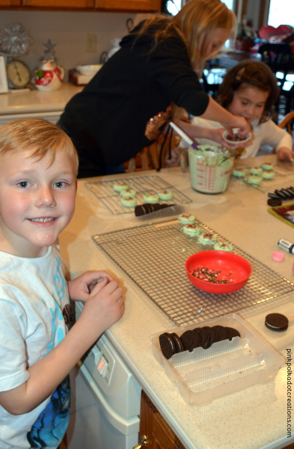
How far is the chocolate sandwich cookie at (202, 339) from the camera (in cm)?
76.1
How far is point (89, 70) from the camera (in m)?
2.99
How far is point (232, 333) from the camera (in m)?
0.79
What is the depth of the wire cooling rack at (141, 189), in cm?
149.3
